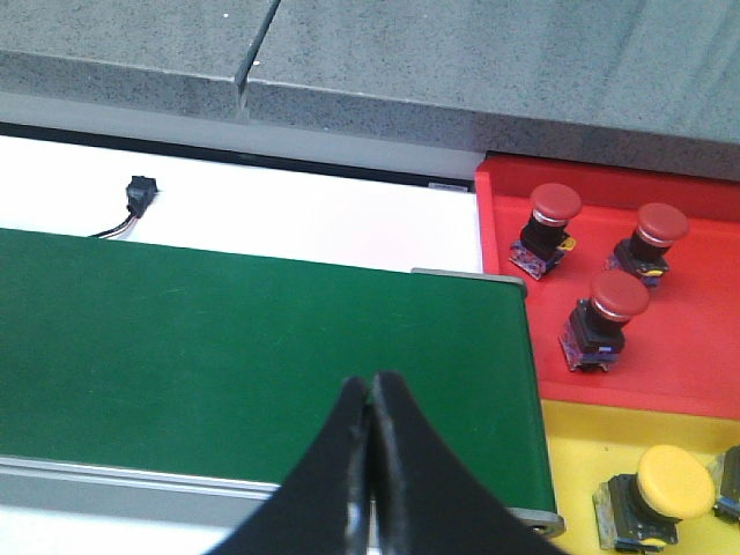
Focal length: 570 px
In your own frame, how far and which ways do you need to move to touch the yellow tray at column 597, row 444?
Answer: The move is 0.149 metres right, 0.176 metres down and 0.220 metres forward.
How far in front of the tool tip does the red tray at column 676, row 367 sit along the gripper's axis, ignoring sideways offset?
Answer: Something like 0.278 metres.
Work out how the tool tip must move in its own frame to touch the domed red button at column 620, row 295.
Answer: The TCP reaches the domed red button at column 620, row 295 after a tool-frame translation of 0.160 metres right, 0.078 metres down and 0.244 metres forward.
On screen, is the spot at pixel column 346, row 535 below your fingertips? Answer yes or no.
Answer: Yes.
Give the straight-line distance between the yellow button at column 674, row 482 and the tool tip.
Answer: About 0.245 metres.
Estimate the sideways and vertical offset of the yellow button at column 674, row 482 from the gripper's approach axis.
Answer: The sideways and vertical offset from the gripper's axis to the yellow button at column 674, row 482 is 0.152 metres right and 0.135 metres down.
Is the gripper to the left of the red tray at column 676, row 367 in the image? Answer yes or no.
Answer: Yes
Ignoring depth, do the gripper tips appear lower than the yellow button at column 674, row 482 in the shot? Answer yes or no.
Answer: No.
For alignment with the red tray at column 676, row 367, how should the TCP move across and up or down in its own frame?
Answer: To line the gripper up with the red tray at column 676, row 367 in its own frame, it should move 0.226 metres right and 0.151 metres down.
